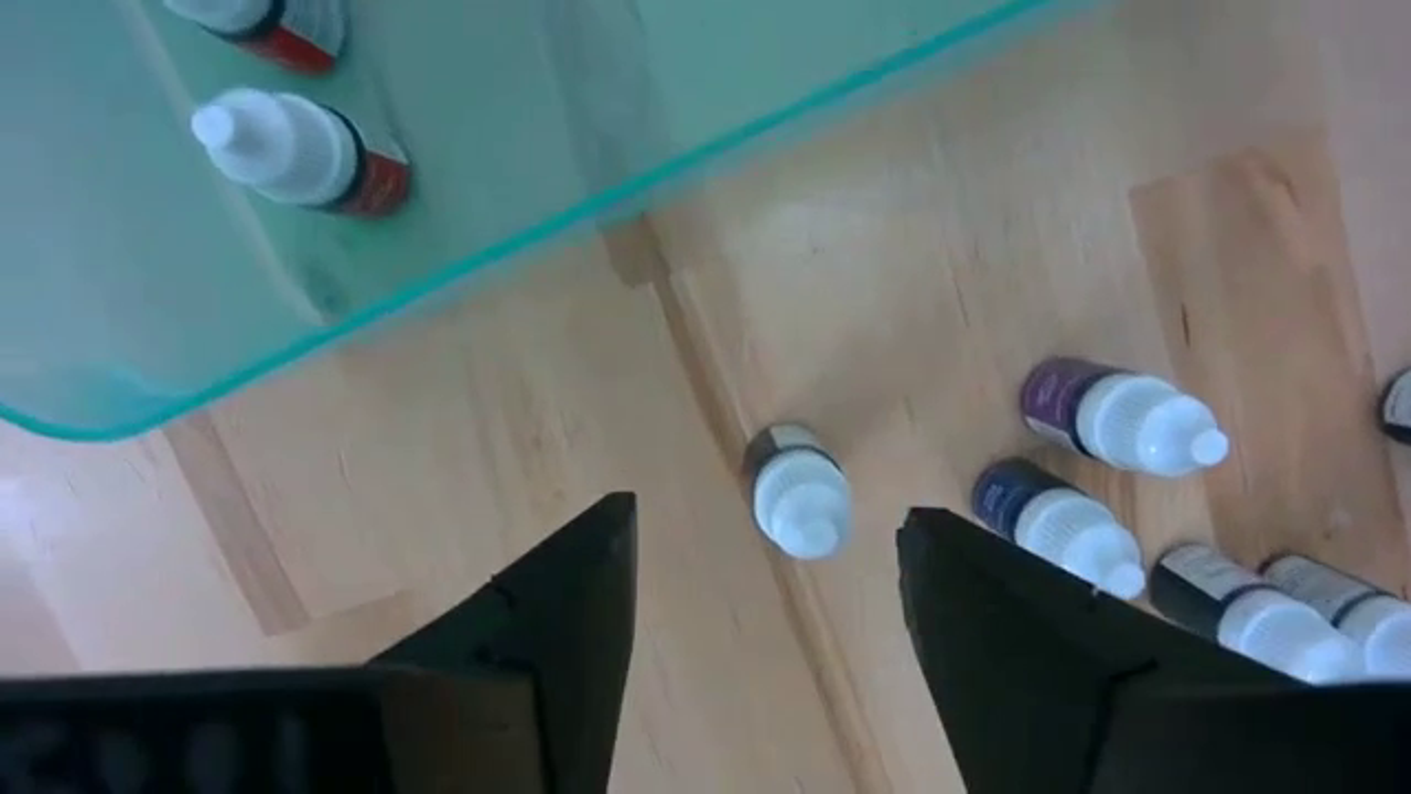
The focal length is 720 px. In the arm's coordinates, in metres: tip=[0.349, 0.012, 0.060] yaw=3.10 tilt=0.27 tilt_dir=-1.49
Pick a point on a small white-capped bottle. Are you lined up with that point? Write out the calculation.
Small white-capped bottle: pixel (790, 466)
Spot straight below the gripper: (773, 509)
Offset right in the image ≈ 0.004 m
Offset up in the image ≈ 0.006 m
Image right, in the arm's axes = (cos(yaw), sin(yaw)) = (cos(3.10), sin(3.10)) = (-0.999, 0.042)
Image up, in the arm's axes = (-sin(yaw), cos(yaw)) = (-0.042, -0.999)
Move = offset right × image right + offset up × image up = 0.004 × (-0.999, 0.042) + 0.006 × (-0.042, -0.999) = (-0.004, -0.006) m
Goal = tip + move = (0.349, 0.012) + (-0.004, -0.006) = (0.345, 0.006) m
Distance to move = √((-0.004)² + (-0.006)²) = 0.007 m
Lined up (within 0.02 m)? 0.007 < 0.02, so yes
